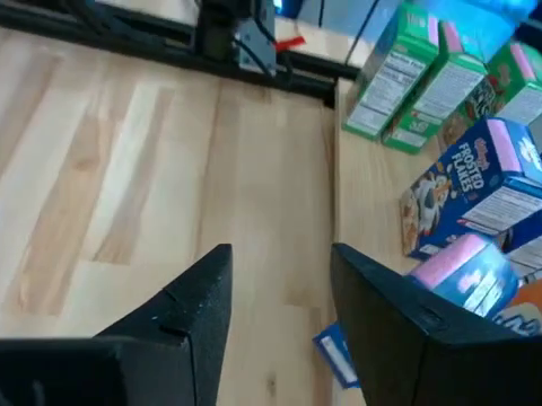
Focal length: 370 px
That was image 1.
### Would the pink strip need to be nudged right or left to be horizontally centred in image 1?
left

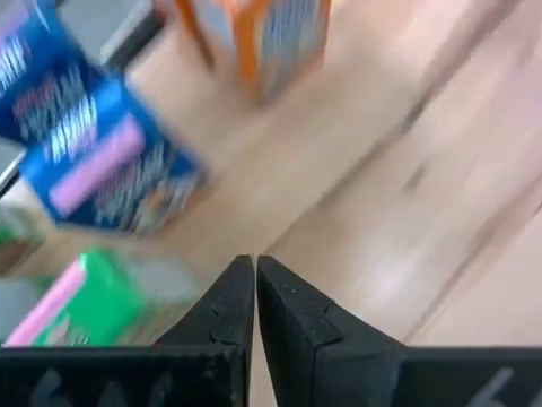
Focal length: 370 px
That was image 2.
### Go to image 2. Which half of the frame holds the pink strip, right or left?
left

